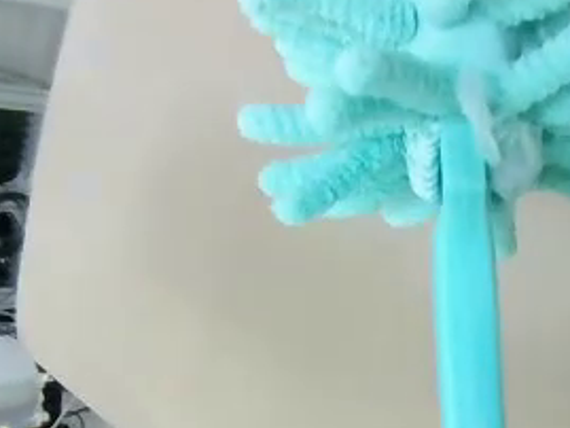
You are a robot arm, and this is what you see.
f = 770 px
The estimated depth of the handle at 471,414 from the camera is 4.5 inches.
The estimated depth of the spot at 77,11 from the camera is 23.8 inches.
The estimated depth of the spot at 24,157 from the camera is 81.7 inches.
